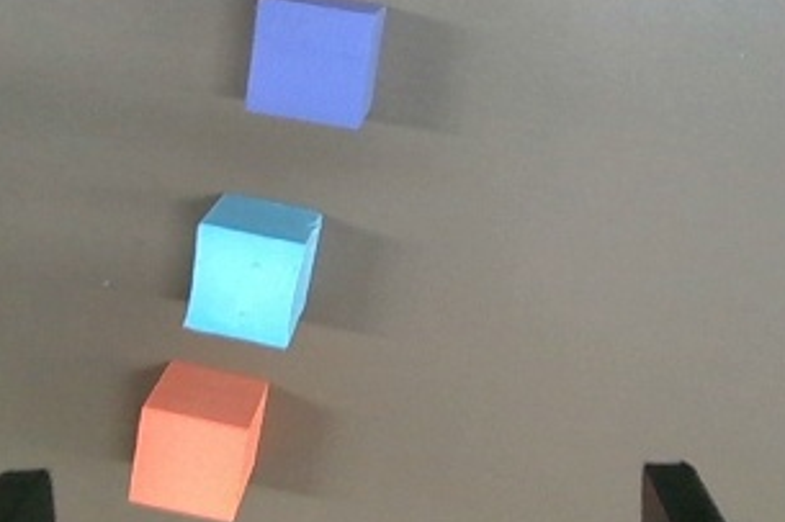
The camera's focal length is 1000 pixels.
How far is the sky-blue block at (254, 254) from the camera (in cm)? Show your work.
Real size ≈ 7.9 cm
Edge pixels: (238, 337), (265, 200)
Apparent size = √((265 - 238)² + (337 - 200)²) = 140 px
Depth = focal length × real size / apparent size = 1000 × 7.9 / 140 = 56.4 cm
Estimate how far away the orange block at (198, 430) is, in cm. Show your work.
Real size ≈ 8.2 cm
Edge pixels: (181, 513), (212, 369)
Apparent size = √((212 - 181)² + (513 - 369)²) = 147 px
Depth = focal length × real size / apparent size = 1000 × 8.2 / 147 = 55.8 cm
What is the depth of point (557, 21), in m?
0.553
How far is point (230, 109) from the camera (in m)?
0.578
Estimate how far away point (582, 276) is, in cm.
58.4
